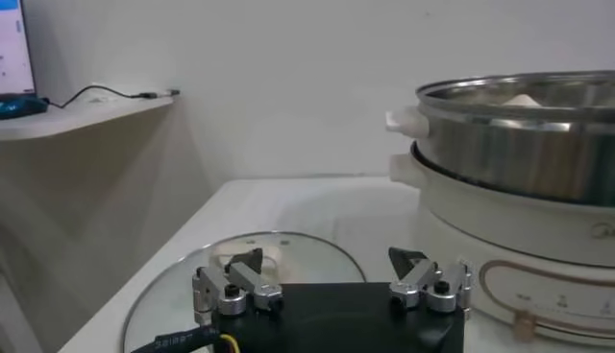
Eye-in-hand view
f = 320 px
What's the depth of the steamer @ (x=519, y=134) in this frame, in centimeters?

~24.2 cm.

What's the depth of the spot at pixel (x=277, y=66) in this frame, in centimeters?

~66.9 cm.

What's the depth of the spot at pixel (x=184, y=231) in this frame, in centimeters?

~55.1 cm.

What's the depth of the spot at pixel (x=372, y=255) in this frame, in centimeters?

~44.5 cm.

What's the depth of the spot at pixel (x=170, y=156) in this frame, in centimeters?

~77.9 cm.

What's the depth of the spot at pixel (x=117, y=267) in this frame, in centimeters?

~93.2 cm.

